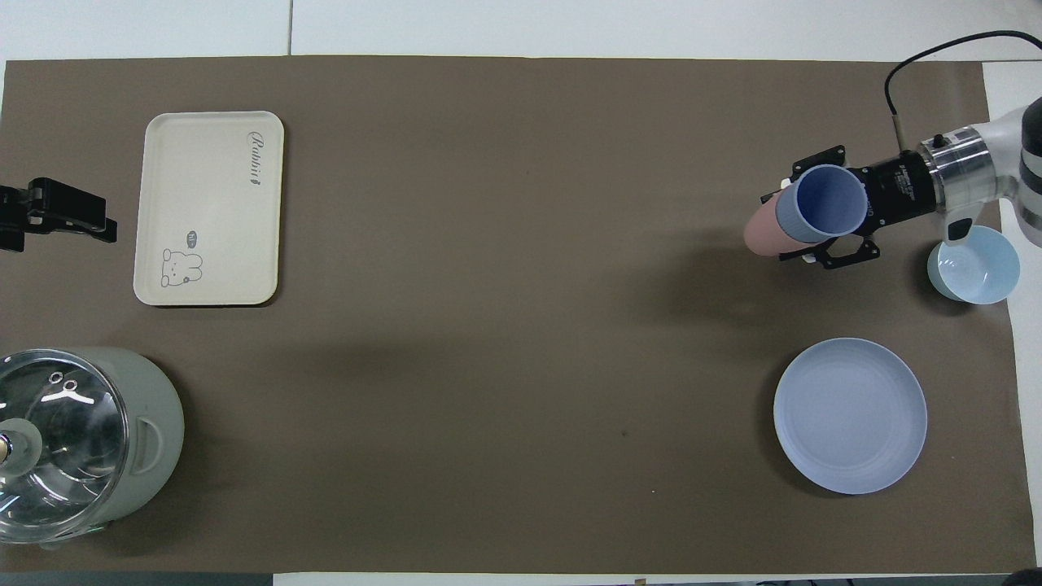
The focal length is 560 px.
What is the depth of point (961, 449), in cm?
83.3
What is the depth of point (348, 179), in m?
0.882
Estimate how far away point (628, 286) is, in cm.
85.9
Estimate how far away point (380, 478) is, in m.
0.828
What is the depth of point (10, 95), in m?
0.897
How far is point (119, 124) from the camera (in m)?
0.887
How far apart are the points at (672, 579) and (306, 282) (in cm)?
70.2
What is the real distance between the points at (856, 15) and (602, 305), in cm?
64.0
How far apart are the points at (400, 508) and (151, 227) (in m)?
0.580
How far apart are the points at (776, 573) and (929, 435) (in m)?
0.300
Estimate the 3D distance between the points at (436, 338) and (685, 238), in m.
0.415
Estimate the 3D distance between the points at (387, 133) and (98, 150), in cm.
45.9
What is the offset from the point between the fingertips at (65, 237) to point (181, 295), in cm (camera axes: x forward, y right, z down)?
31.6, -8.2, 5.6
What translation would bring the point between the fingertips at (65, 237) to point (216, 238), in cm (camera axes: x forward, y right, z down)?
33.2, -3.7, -3.1
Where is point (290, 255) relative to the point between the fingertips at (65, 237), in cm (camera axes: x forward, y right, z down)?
32.7, 7.9, -0.4
